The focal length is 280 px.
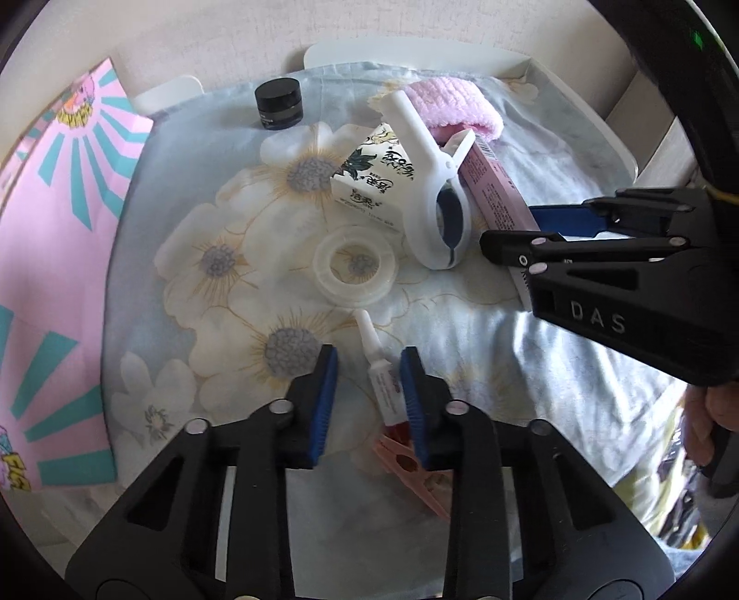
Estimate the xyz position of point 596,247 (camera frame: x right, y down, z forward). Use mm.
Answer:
(78, -12, 75)

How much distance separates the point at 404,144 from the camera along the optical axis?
0.12 metres

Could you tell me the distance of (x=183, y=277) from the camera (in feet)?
0.45

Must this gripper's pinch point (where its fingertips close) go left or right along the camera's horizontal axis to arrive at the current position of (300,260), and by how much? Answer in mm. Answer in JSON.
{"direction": "left", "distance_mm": 35}

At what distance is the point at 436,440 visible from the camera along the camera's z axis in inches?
2.68

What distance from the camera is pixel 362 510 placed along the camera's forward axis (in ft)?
0.32

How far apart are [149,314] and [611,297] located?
201 mm

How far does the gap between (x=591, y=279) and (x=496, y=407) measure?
0.265ft

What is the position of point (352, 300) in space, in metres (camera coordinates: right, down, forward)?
(-0.008, 0.008, 0.137)

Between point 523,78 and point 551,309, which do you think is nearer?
point 551,309

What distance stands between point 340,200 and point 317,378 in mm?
100

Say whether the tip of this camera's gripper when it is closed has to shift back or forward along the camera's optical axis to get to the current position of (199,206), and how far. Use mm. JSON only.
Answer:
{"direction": "forward", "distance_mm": 24}

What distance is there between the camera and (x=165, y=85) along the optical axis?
0.545 feet

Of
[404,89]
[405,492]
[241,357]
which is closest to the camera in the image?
[405,492]

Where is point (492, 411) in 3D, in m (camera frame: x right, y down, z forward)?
(0.059, 0.061, 0.118)

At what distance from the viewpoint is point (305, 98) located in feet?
0.65

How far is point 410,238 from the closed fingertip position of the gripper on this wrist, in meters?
0.06

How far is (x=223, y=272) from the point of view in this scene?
0.14 m

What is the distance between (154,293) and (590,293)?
19.7 centimetres

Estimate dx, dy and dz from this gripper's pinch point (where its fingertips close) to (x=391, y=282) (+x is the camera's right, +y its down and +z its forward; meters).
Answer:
(0.011, -0.035, 0.011)

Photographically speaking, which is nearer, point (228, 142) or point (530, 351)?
point (530, 351)

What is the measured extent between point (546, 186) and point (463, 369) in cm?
15.1

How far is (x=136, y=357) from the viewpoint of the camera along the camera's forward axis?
0.381ft

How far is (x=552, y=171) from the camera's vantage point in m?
0.18

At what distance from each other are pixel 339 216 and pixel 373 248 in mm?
28

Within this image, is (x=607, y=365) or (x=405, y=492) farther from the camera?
(x=607, y=365)

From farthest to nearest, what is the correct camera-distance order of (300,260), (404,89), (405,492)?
(404,89) > (300,260) > (405,492)
